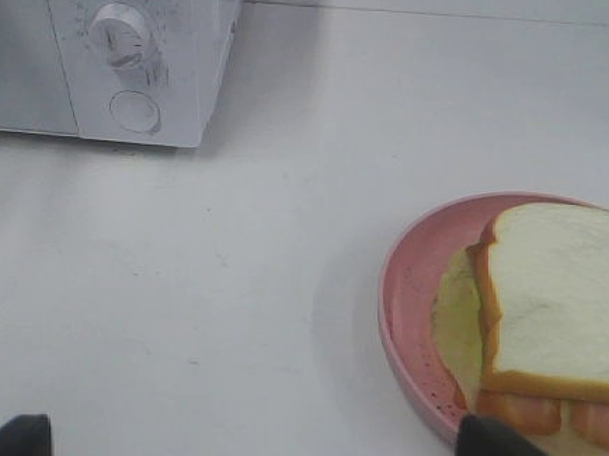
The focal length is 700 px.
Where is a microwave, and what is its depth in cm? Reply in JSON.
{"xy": [90, 56], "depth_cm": 47.2}
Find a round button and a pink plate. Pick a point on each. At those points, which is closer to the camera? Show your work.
Round button: at (136, 112), depth: about 50.3 cm
Pink plate: at (417, 260), depth: about 45.3 cm
Comparison: 45.3 < 50.3
Closer: pink plate
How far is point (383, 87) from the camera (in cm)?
60.7
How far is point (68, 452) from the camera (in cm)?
38.5
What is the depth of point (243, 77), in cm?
61.2
